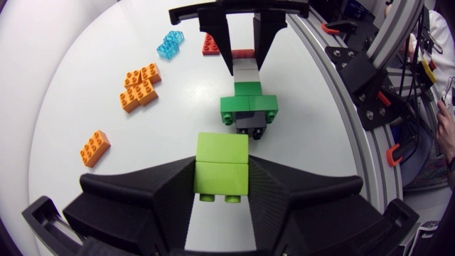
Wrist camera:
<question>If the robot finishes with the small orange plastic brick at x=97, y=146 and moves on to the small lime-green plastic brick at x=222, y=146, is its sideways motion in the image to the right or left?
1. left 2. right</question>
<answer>2.</answer>
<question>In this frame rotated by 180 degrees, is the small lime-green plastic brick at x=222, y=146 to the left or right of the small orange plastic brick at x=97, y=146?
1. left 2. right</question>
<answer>1.</answer>
